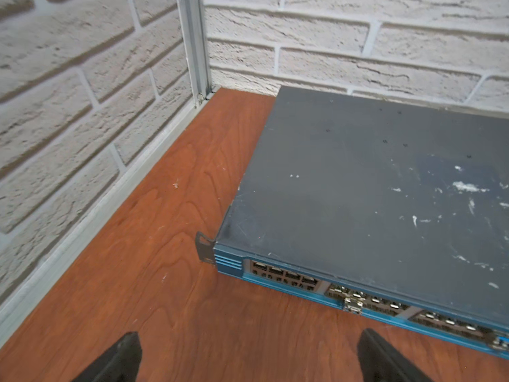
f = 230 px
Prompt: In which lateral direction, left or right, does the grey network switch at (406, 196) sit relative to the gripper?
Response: Pretty sure it's right.

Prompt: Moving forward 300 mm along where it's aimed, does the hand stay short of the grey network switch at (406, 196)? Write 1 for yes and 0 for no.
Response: 0

